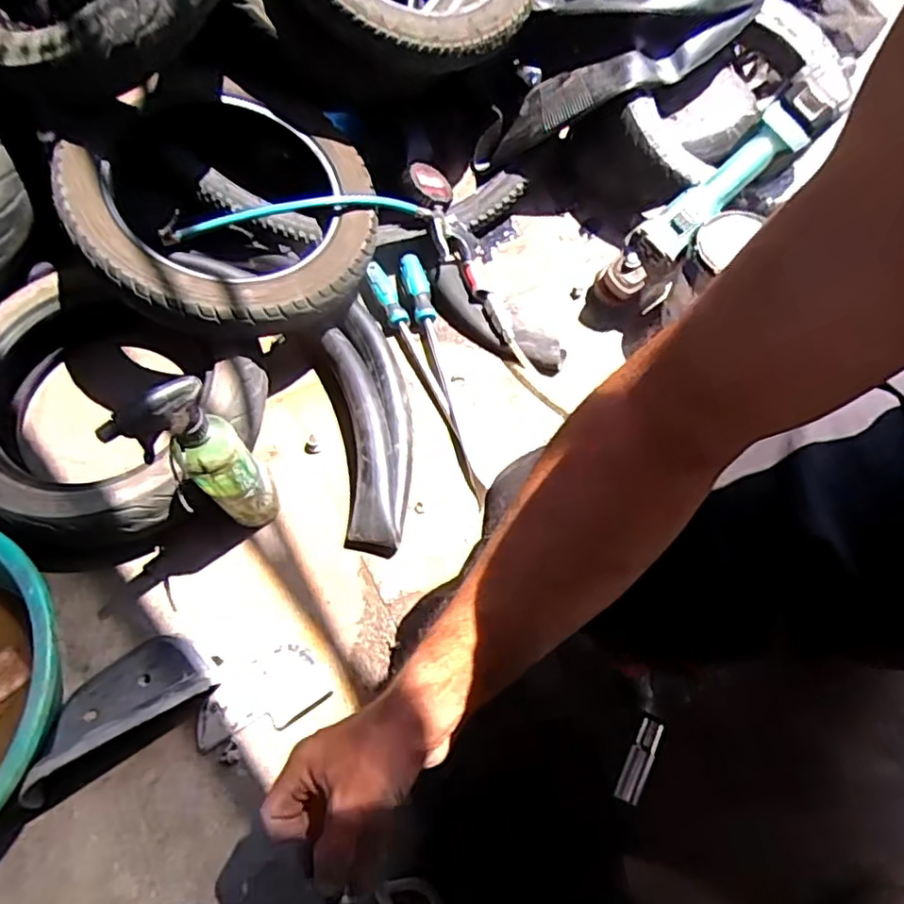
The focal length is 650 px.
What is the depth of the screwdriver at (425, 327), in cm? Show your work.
Edges: (405, 255), (482, 486)
Physical size across the view ~ 30.9 cm
Size in the image = sqrt((482 - 405)**2 + (486 - 255)**2) = 243 px
Depth = focal length * physical size / size in the image = 650 * 30.9 / 243 = 82.7 cm
